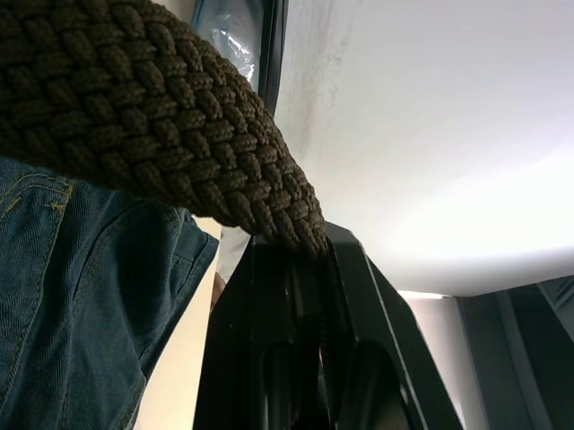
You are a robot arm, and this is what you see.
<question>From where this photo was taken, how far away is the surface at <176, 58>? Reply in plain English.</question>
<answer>In this image, the depth of the surface at <176, 58> is roughly 64 millimetres.</answer>
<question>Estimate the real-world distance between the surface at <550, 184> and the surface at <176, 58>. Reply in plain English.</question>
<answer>A straight line from the surface at <550, 184> to the surface at <176, 58> would be 1076 millimetres long.</answer>
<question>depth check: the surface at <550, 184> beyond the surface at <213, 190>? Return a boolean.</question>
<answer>true</answer>
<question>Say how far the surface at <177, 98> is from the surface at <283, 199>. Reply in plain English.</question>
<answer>The surface at <283, 199> lies at a distance from the surface at <177, 98> of about 27 millimetres.</answer>
